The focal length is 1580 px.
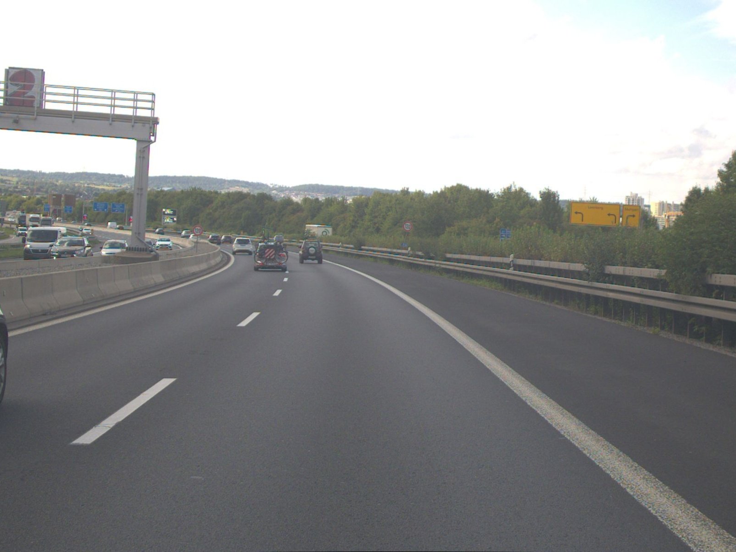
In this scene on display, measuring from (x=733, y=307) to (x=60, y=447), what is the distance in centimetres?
1594

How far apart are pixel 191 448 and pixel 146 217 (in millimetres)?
52641

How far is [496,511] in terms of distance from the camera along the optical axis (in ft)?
30.3

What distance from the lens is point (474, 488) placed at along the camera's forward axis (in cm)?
1011

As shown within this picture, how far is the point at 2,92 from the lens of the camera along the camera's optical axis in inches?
2539

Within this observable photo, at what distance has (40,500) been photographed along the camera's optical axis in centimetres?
942

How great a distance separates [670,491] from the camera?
33.0 feet

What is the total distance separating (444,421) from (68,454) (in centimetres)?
361

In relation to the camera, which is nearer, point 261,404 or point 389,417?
point 389,417

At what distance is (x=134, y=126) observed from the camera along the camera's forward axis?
63852mm

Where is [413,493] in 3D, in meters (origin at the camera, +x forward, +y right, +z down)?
(9.85, 0.28, 1.35)

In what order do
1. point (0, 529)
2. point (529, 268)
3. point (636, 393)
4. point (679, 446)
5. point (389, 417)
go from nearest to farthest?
point (0, 529)
point (679, 446)
point (389, 417)
point (636, 393)
point (529, 268)

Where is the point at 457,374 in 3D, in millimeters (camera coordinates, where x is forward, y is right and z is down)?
(18787, 1062, 1171)

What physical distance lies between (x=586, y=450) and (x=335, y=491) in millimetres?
2788

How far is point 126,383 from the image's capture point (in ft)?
57.1

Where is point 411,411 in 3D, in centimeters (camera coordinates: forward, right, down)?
(1460, 41, 125)

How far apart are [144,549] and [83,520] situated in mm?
983

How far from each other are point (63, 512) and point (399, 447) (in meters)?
3.50

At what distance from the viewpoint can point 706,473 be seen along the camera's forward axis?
10.9 meters

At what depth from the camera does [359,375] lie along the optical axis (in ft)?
61.5

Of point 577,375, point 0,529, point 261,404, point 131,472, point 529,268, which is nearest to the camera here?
point 0,529

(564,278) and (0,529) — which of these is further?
(564,278)
